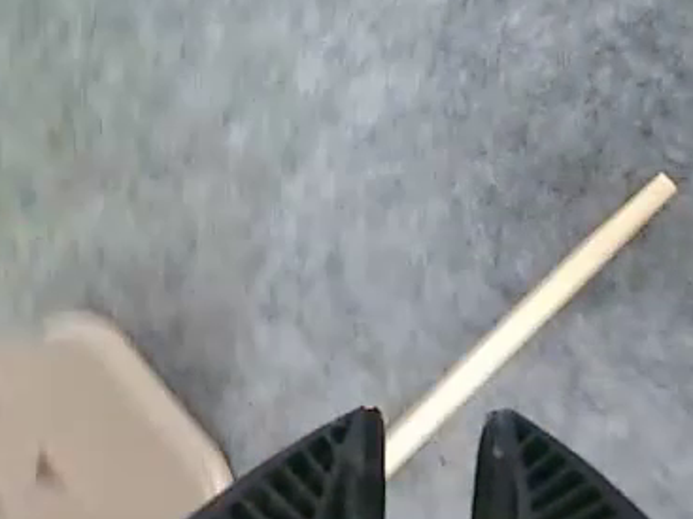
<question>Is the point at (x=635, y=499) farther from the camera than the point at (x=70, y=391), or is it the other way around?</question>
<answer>point at (x=70, y=391)</answer>
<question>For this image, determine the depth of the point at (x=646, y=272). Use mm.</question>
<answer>167</answer>
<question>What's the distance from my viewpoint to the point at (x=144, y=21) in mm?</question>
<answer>231</answer>
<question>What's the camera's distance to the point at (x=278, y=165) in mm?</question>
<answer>210</answer>
